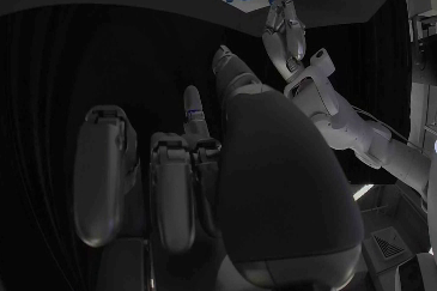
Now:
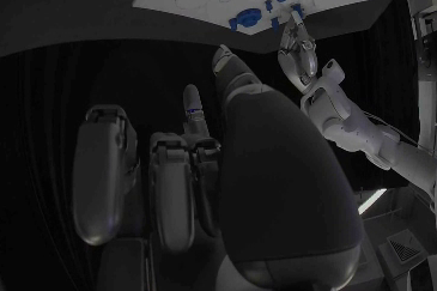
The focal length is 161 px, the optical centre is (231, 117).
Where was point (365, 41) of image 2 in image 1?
[361, 36]
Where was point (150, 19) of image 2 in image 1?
out of view
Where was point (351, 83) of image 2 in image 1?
[344, 76]
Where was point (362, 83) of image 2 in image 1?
[355, 77]
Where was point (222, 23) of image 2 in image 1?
out of view
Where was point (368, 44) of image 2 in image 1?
[363, 40]
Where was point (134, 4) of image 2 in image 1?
out of view
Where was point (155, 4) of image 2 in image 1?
out of view
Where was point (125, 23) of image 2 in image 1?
out of view
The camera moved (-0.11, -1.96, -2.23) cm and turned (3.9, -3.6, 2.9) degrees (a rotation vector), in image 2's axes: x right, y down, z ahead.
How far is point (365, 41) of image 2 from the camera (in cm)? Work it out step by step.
Same point in image 1: (361, 36)
Lens distortion: too large to triangulate
Depth by eye ≈ 98.0 cm
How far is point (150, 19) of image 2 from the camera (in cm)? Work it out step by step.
Same point in image 1: out of view, so can't triangulate
Depth by eye ≈ 28.1 cm
